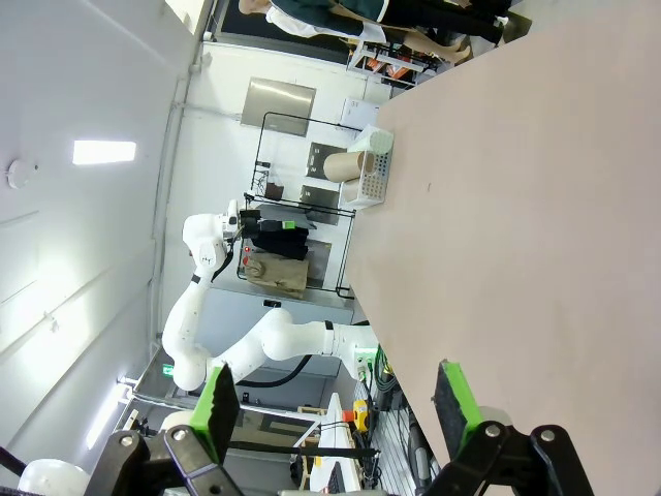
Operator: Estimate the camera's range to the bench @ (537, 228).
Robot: Estimated at 14 inches.
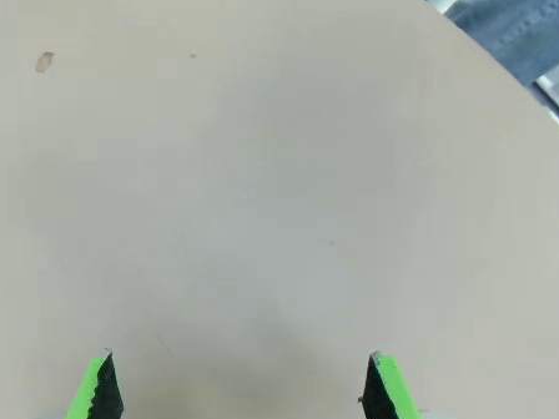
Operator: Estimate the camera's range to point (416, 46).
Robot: Estimated at 13 inches.
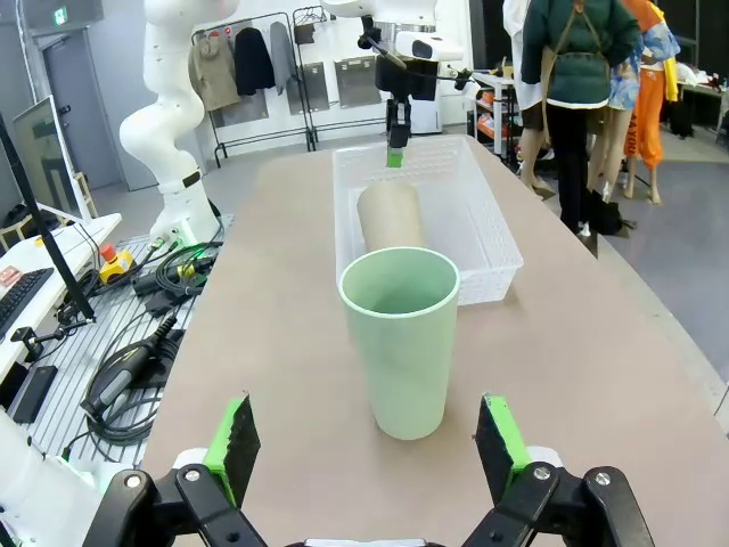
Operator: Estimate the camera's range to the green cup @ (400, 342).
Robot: Estimated at 11 inches.
